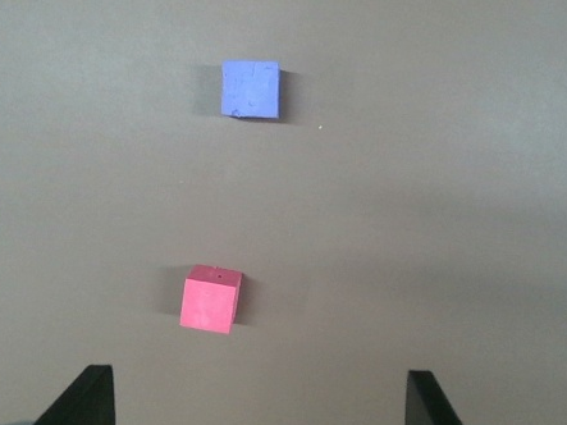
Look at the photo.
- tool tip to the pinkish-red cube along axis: 40.9 cm
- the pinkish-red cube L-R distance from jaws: left 8.7 cm
